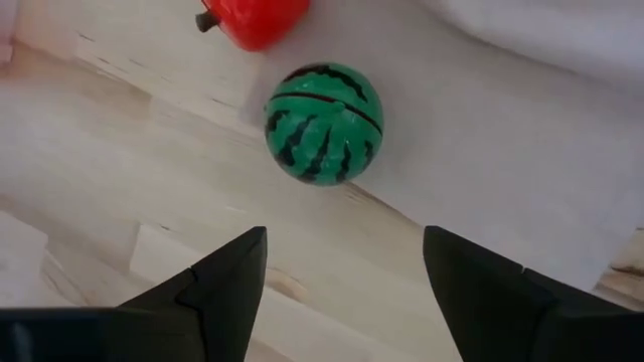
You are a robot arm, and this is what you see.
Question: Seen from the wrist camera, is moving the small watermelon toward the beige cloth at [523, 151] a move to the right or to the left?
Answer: Right.

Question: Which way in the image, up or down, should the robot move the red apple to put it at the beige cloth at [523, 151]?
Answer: Down.

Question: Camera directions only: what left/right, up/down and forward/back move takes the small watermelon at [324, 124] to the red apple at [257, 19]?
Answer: 3.4 centimetres to the left, then 5.7 centimetres up, then 1.7 centimetres forward.

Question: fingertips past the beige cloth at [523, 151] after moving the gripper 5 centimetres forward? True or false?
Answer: False.

